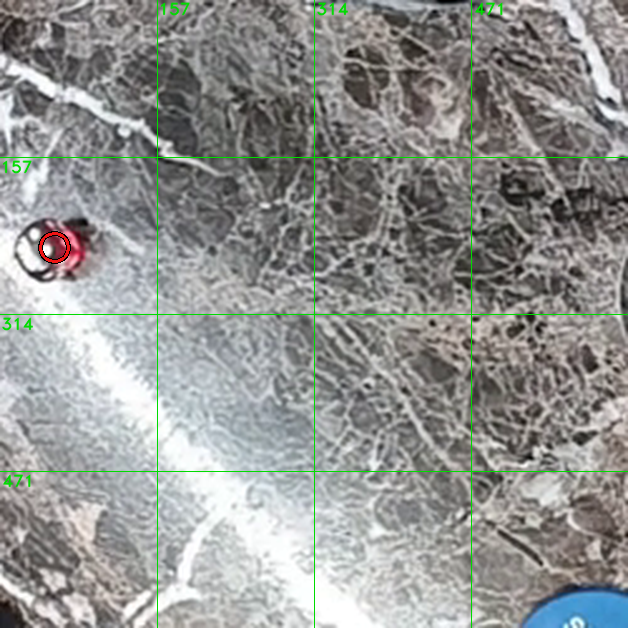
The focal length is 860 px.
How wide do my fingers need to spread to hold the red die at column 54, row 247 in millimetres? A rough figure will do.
26 mm
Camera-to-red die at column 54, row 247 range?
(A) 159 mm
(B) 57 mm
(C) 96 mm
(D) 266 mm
(D)
